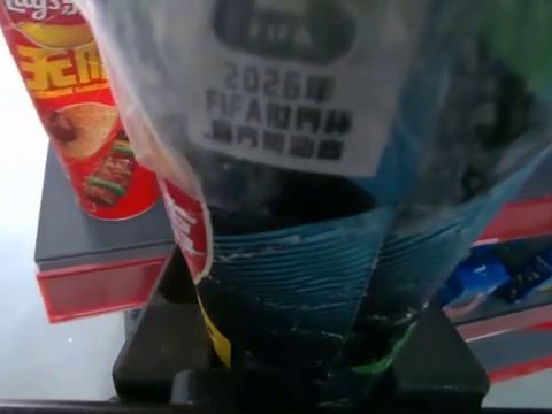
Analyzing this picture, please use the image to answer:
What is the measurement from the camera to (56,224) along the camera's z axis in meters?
0.26

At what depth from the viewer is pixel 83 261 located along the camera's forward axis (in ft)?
0.81

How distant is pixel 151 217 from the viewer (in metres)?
0.28

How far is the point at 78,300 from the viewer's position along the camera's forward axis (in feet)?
0.83

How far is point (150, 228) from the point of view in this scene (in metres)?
0.27
